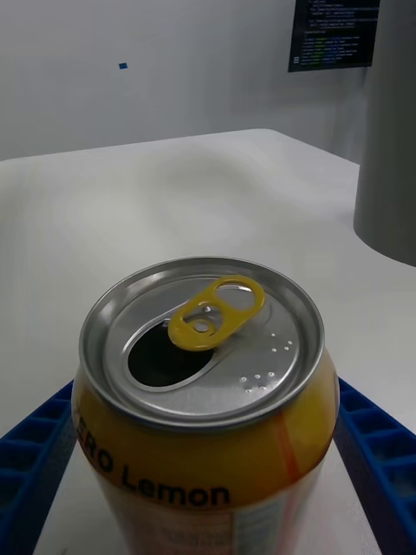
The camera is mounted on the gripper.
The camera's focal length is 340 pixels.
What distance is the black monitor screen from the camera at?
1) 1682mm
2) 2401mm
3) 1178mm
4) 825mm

3

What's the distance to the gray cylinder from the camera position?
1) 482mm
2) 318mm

2

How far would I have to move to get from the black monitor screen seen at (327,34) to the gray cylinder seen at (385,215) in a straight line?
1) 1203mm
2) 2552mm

1

